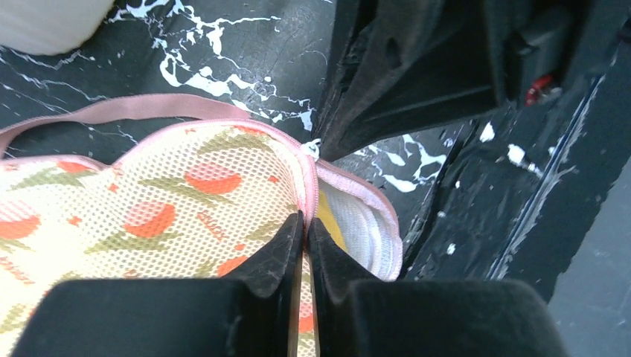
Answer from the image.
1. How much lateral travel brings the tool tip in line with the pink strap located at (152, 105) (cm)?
left: 10.8
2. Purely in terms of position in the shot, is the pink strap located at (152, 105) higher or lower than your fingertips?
Higher
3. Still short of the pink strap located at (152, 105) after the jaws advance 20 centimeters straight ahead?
No
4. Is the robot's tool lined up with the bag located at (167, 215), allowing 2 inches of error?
No
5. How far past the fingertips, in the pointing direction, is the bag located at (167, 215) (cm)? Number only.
1.8
